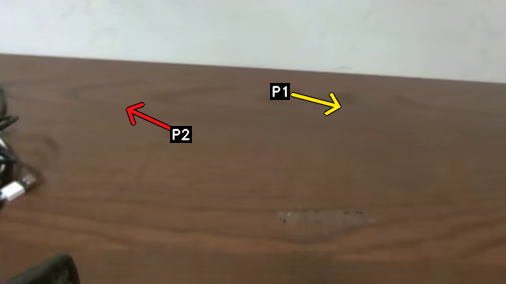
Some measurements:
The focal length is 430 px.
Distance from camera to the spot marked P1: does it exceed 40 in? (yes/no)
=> No
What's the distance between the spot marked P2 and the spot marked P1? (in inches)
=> 10.0 in
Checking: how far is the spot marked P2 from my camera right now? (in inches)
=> 20.5 in
